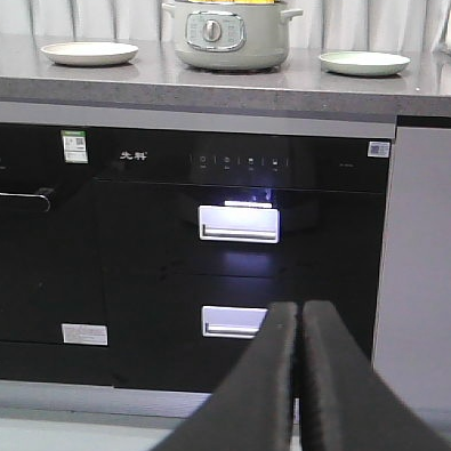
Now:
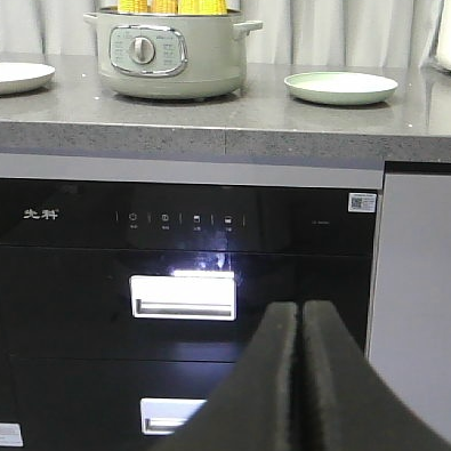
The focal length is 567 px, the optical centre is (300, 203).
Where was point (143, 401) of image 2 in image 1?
[204, 308]
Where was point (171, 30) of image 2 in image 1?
[233, 15]
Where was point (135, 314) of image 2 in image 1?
[201, 237]
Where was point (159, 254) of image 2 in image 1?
[221, 188]
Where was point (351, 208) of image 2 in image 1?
[370, 154]
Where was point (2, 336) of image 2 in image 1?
[98, 253]
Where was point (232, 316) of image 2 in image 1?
[276, 240]
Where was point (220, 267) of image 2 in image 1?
[268, 200]
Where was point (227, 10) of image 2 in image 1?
[274, 1]
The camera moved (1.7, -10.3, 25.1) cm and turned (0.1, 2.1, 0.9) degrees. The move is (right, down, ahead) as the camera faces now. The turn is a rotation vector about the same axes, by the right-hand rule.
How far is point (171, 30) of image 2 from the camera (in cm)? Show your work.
Same point in image 1: (233, 15)
Lens distortion: small
Corrected for the turn = (233, 15) rotated by (-0.1, -2.1, -0.9) degrees = (209, 16)
Disparity in x = 209 - 171 = 38 px
Pixels from centre = 209 - 300 = -91 px
Depth = (focal length * move right - pixels from centre * move ahead) / disparity = (567 * 1.7 - (-91) * 25.1) / 38 = (963.9 - (-2284.1)) / 38 = 3248 / 38 = 85.5 cm
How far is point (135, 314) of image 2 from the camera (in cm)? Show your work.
Same point in image 1: (201, 237)
Lens distortion: small
Corrected for the turn = (201, 237) rotated by (-0.1, -2.1, -0.9) degrees = (180, 240)
Disparity in y = 240 - 314 = -74 px
Pixels from centre = 240 - 203 = 37 px
Depth = (focal length * move down - pixels from centre * move ahead) / disparity = (567 * (-10.3) - 37 * 25.1) / (-74) = (-5840.1 - 928.7) / (-74) = -6768.8 / (-74) = 91.5 cm
